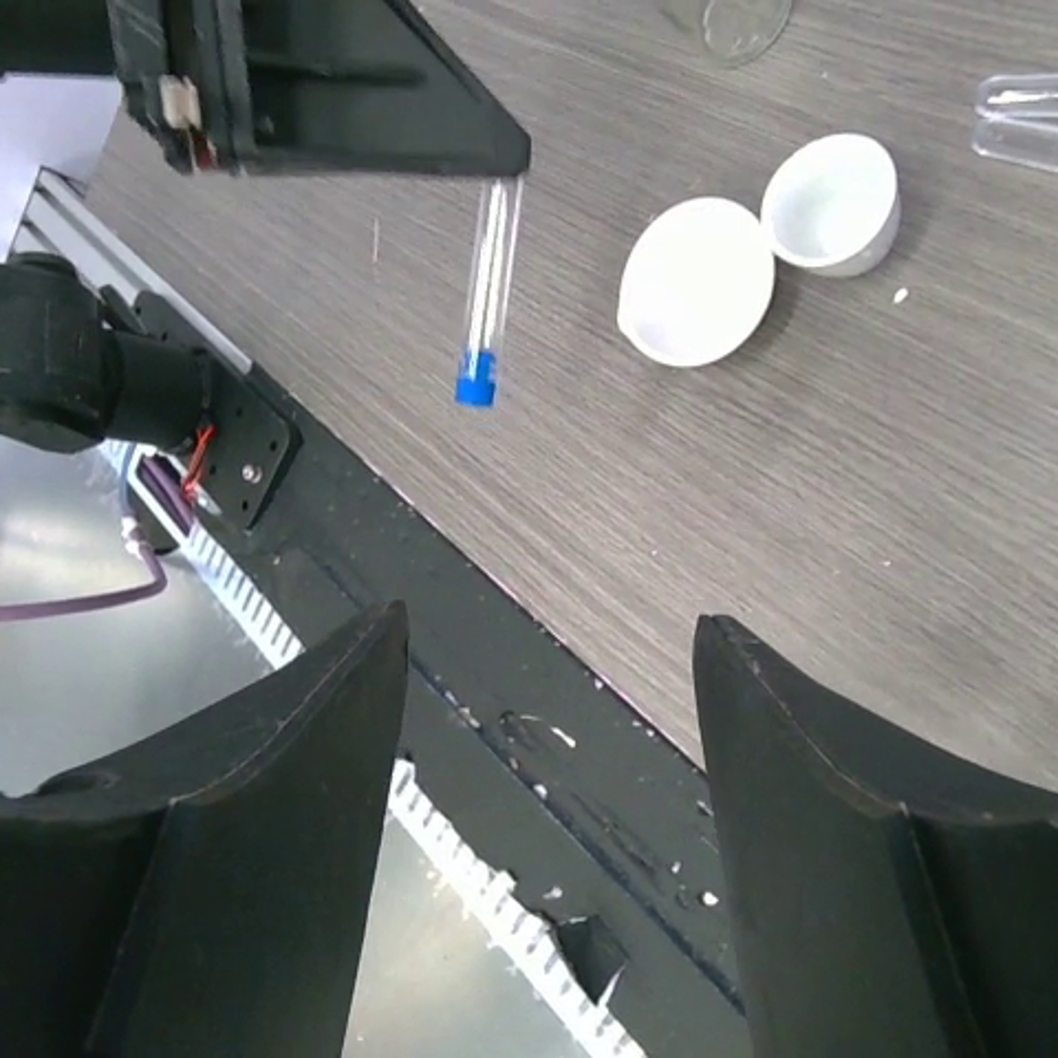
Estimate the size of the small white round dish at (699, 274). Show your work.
True span ≈ 6.4 cm
Edge pixels: (659, 359), (737, 204)
Span in pixels = √((737 - 659)² + (359 - 204)²) = 174 px
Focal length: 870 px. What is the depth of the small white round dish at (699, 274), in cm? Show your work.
Distance from the camera = focal length · true span / span in pixels = 870 · 6.4 / 174 = 32.0 cm
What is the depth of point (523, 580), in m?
0.394
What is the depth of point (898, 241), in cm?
31.2
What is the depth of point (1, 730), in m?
0.660
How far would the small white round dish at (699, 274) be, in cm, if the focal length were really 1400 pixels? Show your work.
Distance from the camera = focal length · true span / span in pixels = 1400 · 6.4 / 174 = 51.5 cm
